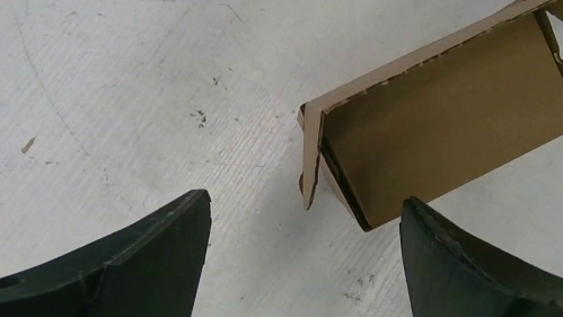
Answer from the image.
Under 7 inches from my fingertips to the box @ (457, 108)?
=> yes
